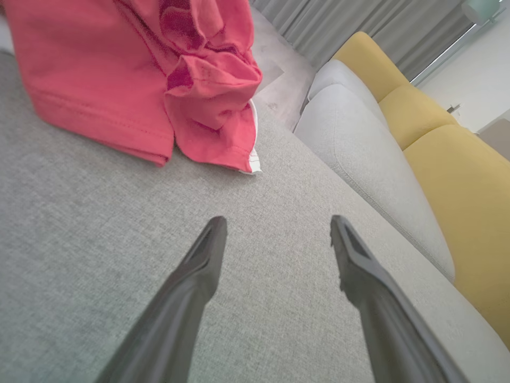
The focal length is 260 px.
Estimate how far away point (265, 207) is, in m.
0.228
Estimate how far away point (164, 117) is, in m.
0.171
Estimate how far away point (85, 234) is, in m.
0.128
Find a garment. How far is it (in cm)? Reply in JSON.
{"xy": [149, 68], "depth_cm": 17.1}
